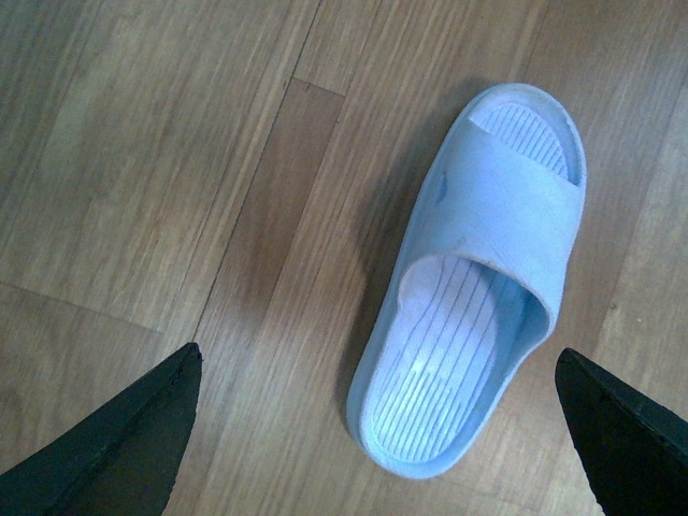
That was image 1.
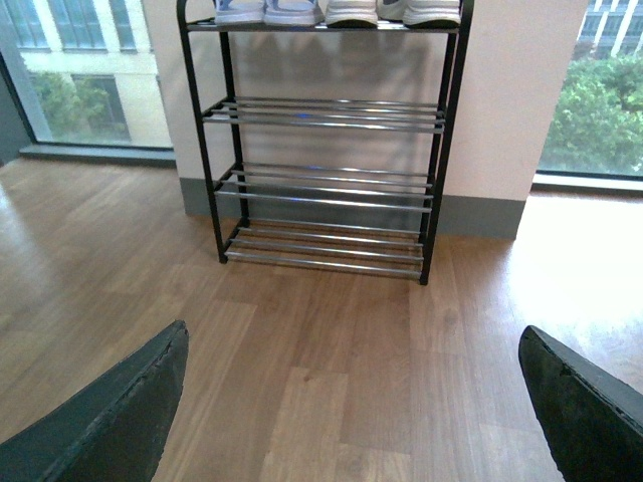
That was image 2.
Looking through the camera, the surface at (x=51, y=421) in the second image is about six centimetres away.
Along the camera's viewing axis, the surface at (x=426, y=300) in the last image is eighty-six centimetres out.
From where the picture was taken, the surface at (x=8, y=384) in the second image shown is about seventy-one centimetres away.
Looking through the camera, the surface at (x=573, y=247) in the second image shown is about one hundred two centimetres away.
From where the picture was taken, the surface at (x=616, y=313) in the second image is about eighty-two centimetres away.
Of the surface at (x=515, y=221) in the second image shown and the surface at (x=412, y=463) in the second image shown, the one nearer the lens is the surface at (x=412, y=463) in the second image shown.
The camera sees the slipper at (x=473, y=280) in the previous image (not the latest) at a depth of twenty-six centimetres.
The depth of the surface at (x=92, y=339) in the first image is twenty-five centimetres.
